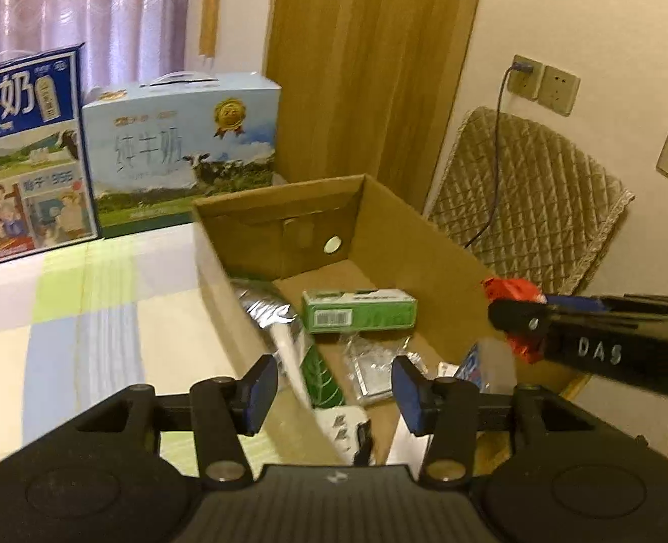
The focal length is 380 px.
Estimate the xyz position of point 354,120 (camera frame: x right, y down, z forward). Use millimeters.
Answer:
(42, -317, 747)

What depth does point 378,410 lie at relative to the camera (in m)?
0.344

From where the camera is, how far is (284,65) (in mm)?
596

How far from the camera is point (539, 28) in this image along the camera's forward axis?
593 millimetres

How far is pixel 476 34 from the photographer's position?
0.732 m

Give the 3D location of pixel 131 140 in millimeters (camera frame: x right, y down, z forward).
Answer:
(-264, -171, 420)

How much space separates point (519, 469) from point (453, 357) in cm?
35.2

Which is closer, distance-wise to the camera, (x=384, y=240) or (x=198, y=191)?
(x=384, y=240)

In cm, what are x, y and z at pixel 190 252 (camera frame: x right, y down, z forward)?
(-19.7, -2.6, 49.0)

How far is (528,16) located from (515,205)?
436mm

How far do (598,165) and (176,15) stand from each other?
4.377ft

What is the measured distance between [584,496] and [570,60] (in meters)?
0.822

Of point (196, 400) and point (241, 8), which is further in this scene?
point (241, 8)

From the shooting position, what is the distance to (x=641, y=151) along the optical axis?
49.7 cm

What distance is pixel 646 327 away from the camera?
99 mm

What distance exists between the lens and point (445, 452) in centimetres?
6.6

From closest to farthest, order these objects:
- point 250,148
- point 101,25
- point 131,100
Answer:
point 131,100 < point 250,148 < point 101,25

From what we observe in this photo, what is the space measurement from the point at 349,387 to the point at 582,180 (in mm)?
574

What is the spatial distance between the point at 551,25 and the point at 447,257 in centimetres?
64.0

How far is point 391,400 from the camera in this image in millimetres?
354

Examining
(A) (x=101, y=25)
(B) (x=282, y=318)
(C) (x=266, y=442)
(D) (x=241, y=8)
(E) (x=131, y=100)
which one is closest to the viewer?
(C) (x=266, y=442)

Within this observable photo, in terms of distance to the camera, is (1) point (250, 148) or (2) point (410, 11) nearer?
(1) point (250, 148)

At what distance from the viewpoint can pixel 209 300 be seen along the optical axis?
37.3 cm
